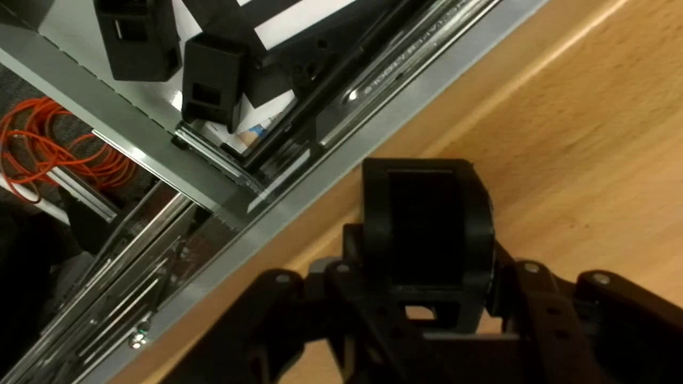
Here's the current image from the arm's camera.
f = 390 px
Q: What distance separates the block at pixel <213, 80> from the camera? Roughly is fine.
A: The camera is separated from the block at pixel <213, 80> by 13 in.
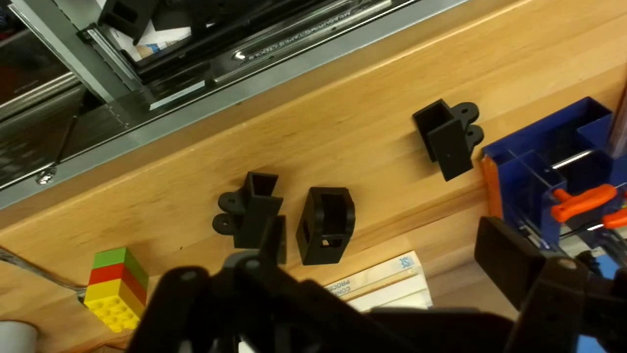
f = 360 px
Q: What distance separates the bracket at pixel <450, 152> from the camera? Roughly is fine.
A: The camera is separated from the bracket at pixel <450, 152> by 14 in.
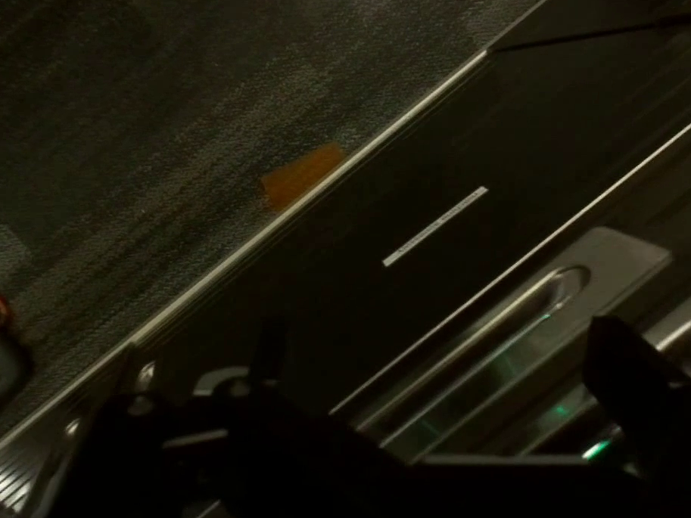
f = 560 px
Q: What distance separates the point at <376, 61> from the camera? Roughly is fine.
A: The camera is separated from the point at <376, 61> by 33 in.
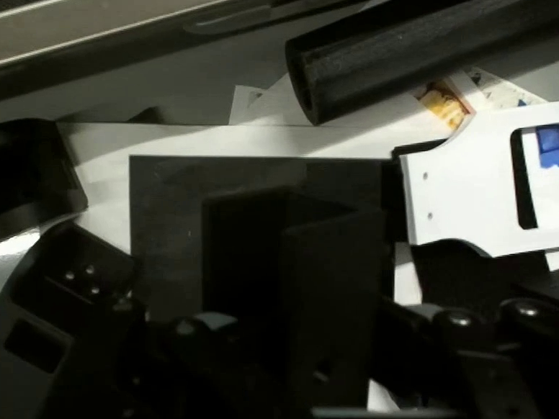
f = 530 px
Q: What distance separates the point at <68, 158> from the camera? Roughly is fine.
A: The camera is separated from the point at <68, 158> by 10 in.
